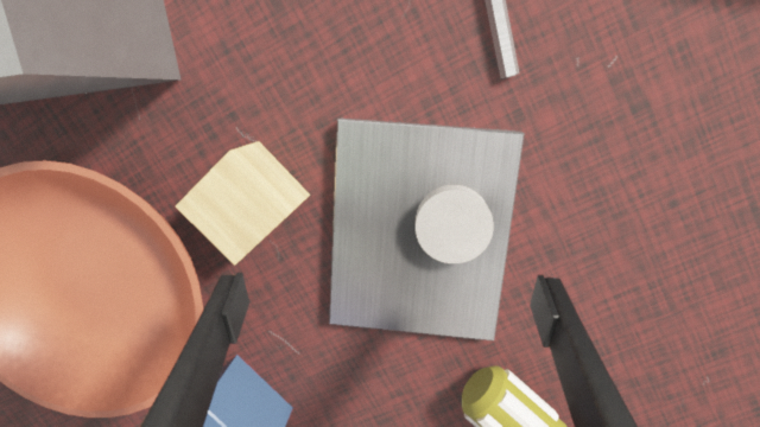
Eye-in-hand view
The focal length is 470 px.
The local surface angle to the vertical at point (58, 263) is 90 deg.
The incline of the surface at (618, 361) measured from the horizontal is 0 deg.
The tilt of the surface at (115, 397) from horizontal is 58 deg.
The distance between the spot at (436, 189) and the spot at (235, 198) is 7 cm.
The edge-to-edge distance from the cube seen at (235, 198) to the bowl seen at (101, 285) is 1 cm.
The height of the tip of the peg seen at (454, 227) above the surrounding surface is 1 cm.
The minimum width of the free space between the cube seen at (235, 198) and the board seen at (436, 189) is 1 cm.
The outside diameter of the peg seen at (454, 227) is 3 cm.
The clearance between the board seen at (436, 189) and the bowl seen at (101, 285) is 5 cm.
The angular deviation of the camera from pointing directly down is 16 deg.
